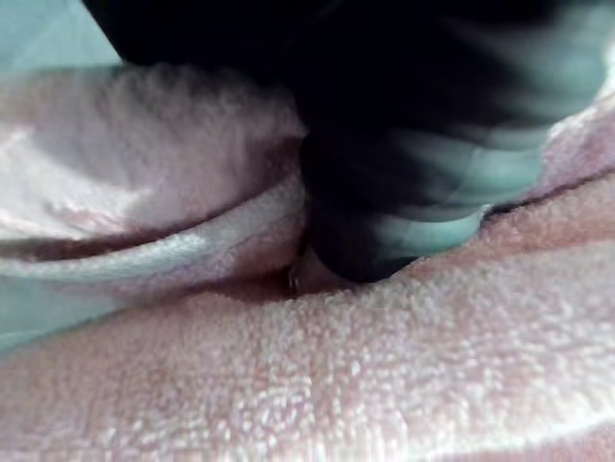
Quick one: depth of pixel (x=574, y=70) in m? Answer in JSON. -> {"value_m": 0.046}
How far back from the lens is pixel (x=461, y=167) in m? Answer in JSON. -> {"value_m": 0.070}
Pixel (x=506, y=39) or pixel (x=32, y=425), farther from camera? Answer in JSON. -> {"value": "pixel (x=32, y=425)"}
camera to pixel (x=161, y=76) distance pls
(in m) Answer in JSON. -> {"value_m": 0.080}
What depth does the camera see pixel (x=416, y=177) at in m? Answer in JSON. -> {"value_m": 0.070}
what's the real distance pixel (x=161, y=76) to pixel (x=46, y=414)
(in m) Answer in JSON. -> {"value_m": 0.089}
